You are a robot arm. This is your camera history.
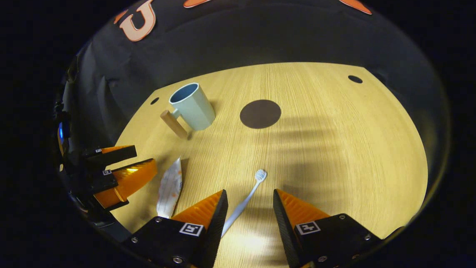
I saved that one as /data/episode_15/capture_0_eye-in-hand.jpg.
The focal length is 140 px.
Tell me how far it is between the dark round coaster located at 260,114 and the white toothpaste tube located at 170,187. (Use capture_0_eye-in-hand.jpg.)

Looks like 25.0 centimetres.

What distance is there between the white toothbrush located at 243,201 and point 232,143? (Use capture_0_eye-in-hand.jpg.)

Somewhere around 12.4 centimetres.

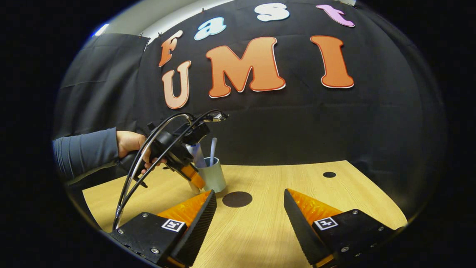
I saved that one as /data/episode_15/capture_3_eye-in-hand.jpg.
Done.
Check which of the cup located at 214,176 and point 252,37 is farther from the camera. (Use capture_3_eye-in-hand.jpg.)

Point 252,37 lies farther out.

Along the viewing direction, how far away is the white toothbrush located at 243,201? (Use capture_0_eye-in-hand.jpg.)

It's roughly 18.2 centimetres from the lens.

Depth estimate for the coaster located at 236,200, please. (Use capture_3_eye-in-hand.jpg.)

Close to 36.7 centimetres.

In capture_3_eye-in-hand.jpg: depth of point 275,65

About 46.9 centimetres.

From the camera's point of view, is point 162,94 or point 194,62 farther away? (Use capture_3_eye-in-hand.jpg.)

The more distant is point 162,94.

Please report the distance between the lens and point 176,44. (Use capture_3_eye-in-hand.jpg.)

I'd say 64.3 centimetres.

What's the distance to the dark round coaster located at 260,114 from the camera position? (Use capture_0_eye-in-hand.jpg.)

28.7 centimetres from the camera.

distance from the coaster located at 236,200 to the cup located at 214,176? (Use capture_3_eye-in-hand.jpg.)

About 10.9 centimetres apart.

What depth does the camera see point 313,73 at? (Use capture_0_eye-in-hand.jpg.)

Somewhere near 34.0 centimetres.

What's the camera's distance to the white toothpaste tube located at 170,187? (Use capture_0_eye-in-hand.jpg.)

About 20.5 centimetres.

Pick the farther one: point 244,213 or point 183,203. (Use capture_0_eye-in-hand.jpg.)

Probably point 183,203.

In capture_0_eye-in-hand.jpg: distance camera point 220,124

Looks like 30.1 centimetres.

